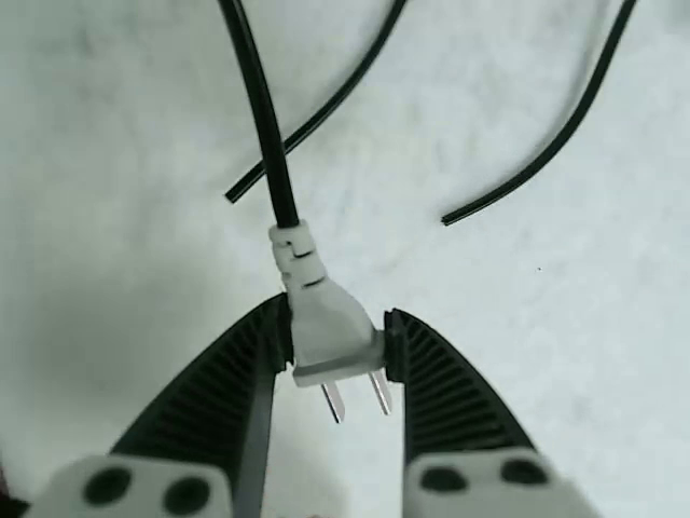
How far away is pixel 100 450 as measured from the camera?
8.83 inches

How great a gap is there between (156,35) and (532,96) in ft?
0.454

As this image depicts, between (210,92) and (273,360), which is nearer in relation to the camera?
(273,360)

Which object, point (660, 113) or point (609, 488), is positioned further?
point (609, 488)

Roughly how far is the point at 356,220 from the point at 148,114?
89 mm

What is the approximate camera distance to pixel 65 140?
18.9 cm

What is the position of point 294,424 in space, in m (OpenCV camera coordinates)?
(-0.019, 0.076, 0.217)

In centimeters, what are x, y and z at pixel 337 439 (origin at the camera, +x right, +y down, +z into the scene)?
(0.0, 8.3, 21.9)

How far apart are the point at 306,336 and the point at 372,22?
0.383ft

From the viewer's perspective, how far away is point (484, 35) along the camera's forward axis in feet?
0.576

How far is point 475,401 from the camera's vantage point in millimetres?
94

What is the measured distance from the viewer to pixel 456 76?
17.9 cm

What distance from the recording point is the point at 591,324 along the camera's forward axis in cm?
20.2

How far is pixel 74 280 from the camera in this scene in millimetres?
204

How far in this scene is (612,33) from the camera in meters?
0.173

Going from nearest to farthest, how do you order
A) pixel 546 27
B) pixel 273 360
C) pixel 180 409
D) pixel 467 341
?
1. pixel 180 409
2. pixel 273 360
3. pixel 546 27
4. pixel 467 341

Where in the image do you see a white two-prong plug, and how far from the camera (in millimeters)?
(326, 329), 124 millimeters

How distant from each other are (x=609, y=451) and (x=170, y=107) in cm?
23.4
